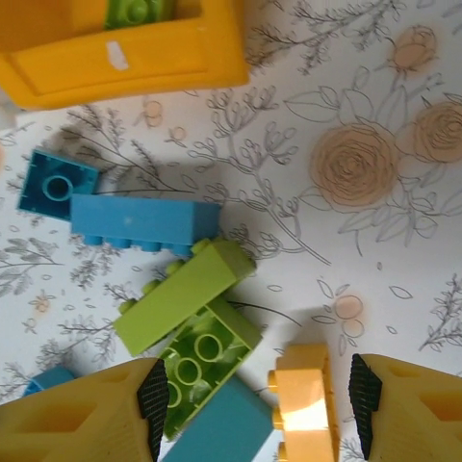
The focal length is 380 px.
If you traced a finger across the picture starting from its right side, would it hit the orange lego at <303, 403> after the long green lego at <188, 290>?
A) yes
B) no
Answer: B
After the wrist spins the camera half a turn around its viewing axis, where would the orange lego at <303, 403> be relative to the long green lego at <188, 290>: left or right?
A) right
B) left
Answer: B
